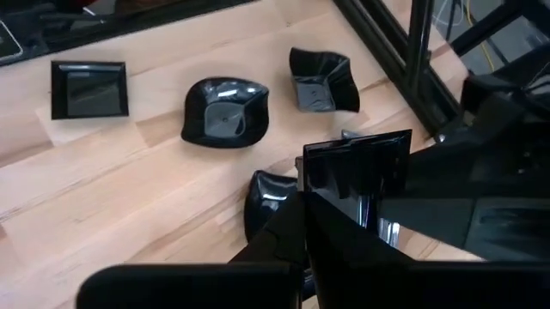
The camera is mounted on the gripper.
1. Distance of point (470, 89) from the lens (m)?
0.189
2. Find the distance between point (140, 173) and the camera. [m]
0.272
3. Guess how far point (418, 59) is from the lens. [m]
0.396
